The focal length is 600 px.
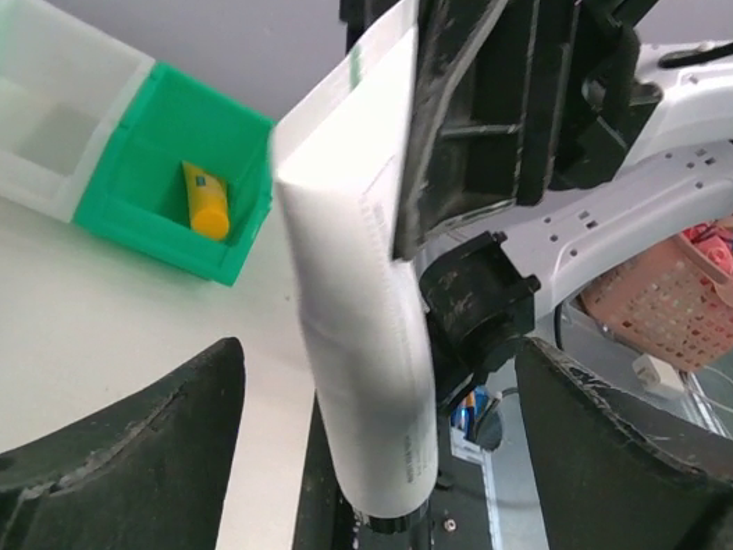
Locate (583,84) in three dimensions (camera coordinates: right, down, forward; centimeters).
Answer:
(10.1, -8.8, 27.3)

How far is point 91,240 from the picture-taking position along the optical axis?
453 millimetres

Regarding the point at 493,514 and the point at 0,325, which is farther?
the point at 493,514

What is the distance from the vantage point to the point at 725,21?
25.31 inches

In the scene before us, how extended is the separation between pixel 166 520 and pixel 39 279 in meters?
0.360

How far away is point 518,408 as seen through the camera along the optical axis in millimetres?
598

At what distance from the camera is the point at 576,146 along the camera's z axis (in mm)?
283

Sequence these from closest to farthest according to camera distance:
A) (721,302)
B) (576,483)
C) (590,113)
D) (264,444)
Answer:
(576,483) → (590,113) → (264,444) → (721,302)

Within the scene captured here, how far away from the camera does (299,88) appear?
70.3 cm

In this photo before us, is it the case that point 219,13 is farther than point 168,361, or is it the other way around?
point 219,13

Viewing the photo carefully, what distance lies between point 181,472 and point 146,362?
322mm

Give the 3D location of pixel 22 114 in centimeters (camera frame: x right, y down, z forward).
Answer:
(-28.5, -13.3, 50.4)

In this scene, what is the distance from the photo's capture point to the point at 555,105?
17.7 cm

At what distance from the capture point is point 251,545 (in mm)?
355

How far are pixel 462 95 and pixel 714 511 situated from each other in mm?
130

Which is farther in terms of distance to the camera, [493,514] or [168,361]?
[493,514]

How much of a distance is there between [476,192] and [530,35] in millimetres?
46

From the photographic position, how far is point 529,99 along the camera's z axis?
17.5cm

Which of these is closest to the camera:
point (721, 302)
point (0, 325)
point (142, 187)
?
point (0, 325)

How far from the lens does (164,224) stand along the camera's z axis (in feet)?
1.448

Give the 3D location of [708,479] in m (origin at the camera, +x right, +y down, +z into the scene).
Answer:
(0.037, 0.022, 0.063)

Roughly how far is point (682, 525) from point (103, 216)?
428 mm

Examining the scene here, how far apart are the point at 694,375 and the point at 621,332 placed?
18.8cm
